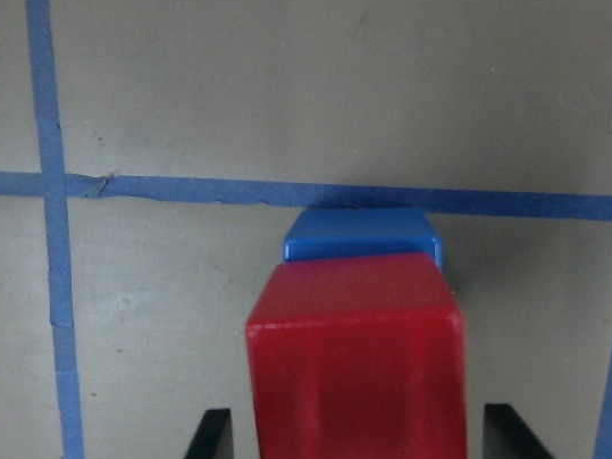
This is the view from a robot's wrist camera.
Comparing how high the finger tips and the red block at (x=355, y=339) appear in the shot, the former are lower.
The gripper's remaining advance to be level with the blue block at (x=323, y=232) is 2 centimetres.
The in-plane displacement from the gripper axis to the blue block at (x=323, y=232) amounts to 1 centimetre to the left and 6 centimetres up.
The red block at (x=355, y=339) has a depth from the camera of 12 centimetres.
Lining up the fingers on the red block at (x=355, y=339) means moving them 0 centimetres to the left and 4 centimetres up.
